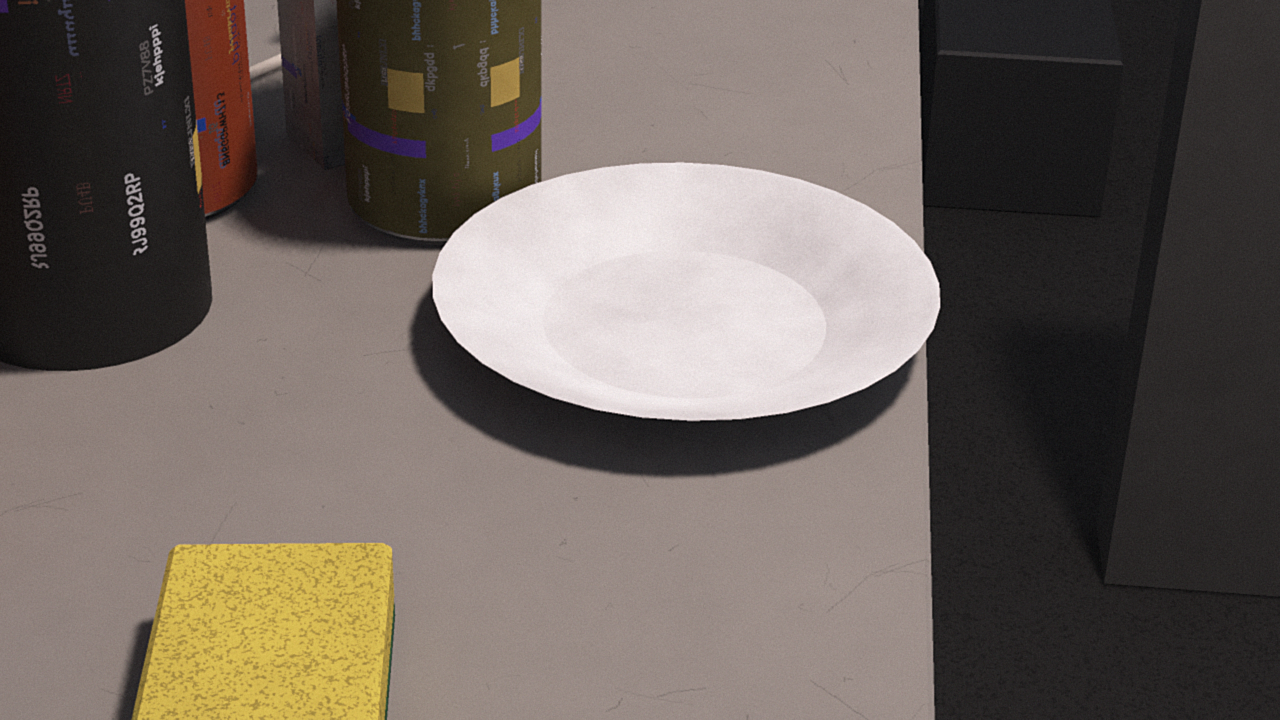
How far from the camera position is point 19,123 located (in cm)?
69.9

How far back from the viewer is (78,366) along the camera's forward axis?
2.454ft

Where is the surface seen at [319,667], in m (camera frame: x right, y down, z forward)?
(-0.084, 0.080, 0.582)

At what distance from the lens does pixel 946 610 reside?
2151mm

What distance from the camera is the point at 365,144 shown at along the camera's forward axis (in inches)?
31.95

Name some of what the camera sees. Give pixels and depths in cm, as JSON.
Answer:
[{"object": "plate", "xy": [686, 291], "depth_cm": 79.4}]

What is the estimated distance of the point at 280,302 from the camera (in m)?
0.79

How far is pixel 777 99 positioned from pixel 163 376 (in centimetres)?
31.1

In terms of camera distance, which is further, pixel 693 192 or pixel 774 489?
pixel 693 192

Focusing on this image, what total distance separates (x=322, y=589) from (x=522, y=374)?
132mm

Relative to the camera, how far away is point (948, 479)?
233.6 cm

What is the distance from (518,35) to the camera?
793 mm

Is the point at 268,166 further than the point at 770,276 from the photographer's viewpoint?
Yes

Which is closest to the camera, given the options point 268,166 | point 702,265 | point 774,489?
point 774,489

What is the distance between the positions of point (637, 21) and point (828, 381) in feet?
1.06

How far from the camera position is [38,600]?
645mm

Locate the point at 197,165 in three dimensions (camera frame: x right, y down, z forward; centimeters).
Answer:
(-15.0, -6.6, 75.6)

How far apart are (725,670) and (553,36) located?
0.43 meters
